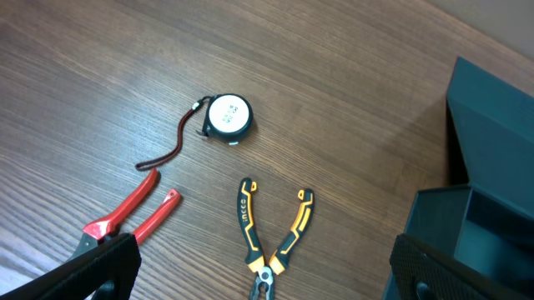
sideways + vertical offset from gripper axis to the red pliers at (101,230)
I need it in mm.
Left by 171 mm and down by 124 mm.
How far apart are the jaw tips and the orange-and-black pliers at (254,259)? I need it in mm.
215 mm.
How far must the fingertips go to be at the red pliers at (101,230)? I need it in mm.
255 mm.
